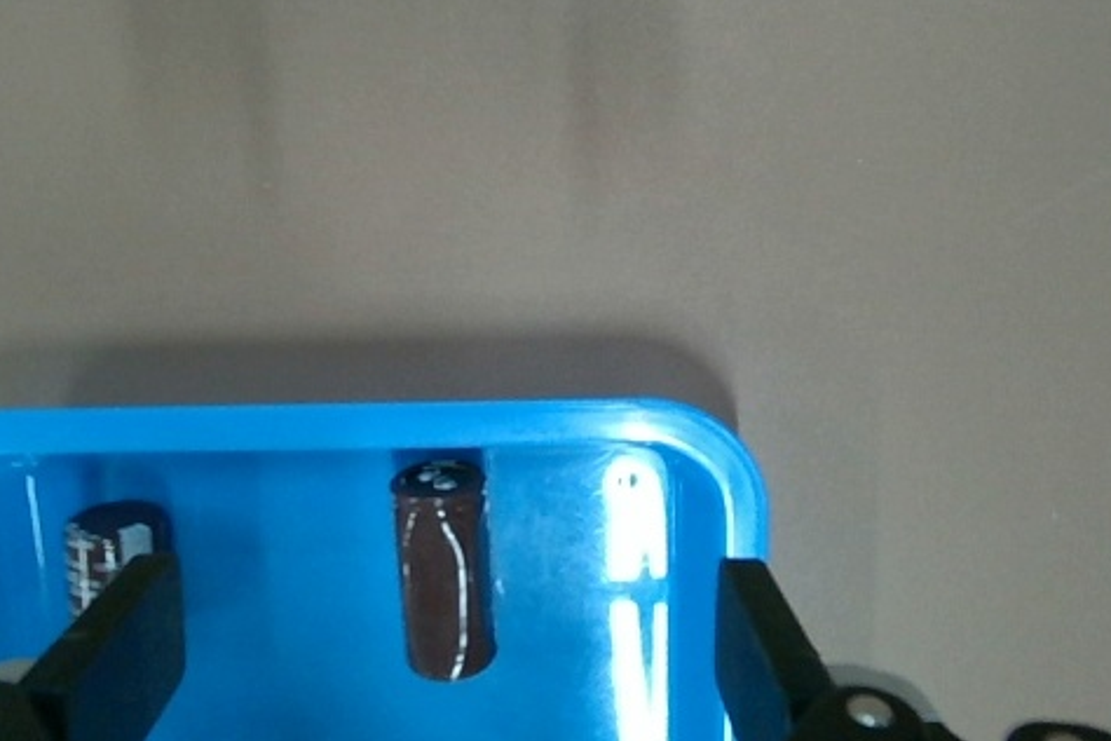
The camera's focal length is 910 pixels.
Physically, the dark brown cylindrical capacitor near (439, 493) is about 67 mm in length.
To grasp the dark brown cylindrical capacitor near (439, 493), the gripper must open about 27 mm.
